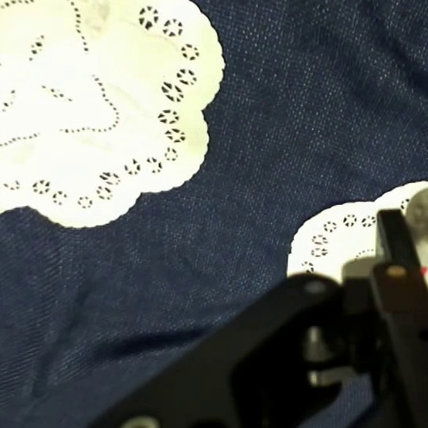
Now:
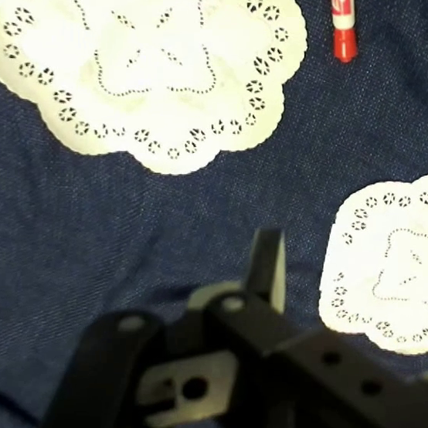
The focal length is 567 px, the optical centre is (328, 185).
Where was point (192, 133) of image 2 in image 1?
[103, 177]
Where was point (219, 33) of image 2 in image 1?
[111, 59]
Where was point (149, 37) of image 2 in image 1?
[22, 73]
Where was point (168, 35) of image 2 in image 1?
[46, 68]
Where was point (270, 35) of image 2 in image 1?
[177, 55]
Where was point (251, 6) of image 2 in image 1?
[145, 22]
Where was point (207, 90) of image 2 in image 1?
[110, 127]
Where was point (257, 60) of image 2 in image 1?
[166, 86]
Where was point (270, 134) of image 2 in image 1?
[197, 167]
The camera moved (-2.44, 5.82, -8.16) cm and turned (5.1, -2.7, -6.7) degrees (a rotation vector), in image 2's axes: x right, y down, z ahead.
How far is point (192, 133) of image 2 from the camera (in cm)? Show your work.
In image 1: (103, 177)
Lens distortion: small
Corrected for the turn = (103, 177) rotated by (-5.1, 2.7, 6.7) degrees = (133, 203)
Disparity in y = 203 - 133 = 70 px
Pixels from centre = 203 - 185 = 18 px
Depth = (focal length * move down - pixels from centre * move ahead) / disparity = (567 * 5.82 - 18 * (-8.16)) / 70 = (3299.94 - (-146.88)) / 70 = 3446.82 / 70 = 49.2 cm
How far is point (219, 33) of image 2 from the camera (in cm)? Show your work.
In image 1: (111, 59)
Lens distortion: small
Corrected for the turn = (111, 59) rotated by (-5.1, 2.7, 6.7) degrees = (157, 91)
Disparity in x = 157 - 219 = -62 px
Pixels from centre = 157 - 328 = -171 px
Depth = (focal length * move right - pixels from centre * move ahead) / disparity = (567 * (-2.44) - (-171) * (-8.16)) / (-62) = (-1383.48 - 1395.36) / (-62) = -2778.84 / (-62) = 44.8 cm
